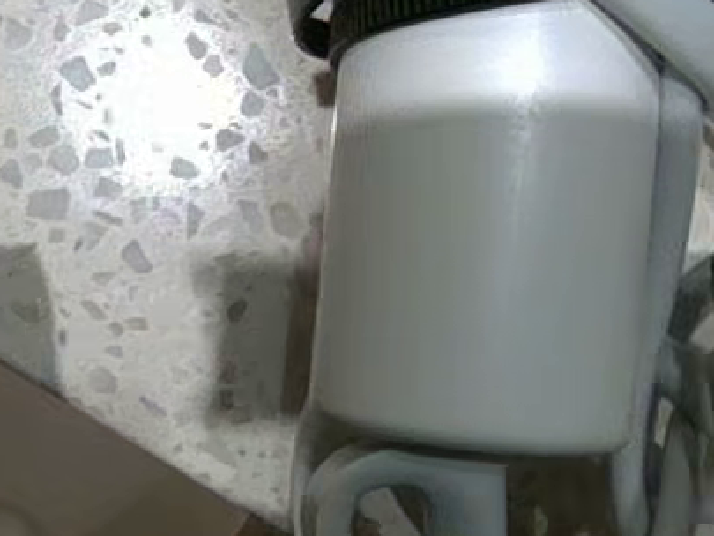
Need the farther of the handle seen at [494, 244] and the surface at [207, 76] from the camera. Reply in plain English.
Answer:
Of the handle seen at [494, 244] and the surface at [207, 76], the more distant from the viewpoint is the surface at [207, 76].
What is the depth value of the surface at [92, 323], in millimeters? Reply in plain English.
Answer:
The z-distance from the camera to the surface at [92, 323] is 164 mm.
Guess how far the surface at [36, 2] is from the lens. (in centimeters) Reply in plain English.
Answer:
In this image, the depth of the surface at [36, 2] is roughly 16.4 cm.
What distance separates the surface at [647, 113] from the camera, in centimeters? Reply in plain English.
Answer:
The camera sees the surface at [647, 113] at a depth of 12.0 cm.
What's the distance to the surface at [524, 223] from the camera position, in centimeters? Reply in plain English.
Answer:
The surface at [524, 223] has a depth from the camera of 11.6 cm.
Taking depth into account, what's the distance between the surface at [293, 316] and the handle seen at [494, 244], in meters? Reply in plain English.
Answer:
The estimated distance from the handle seen at [494, 244] to the surface at [293, 316] is 0.057 m.
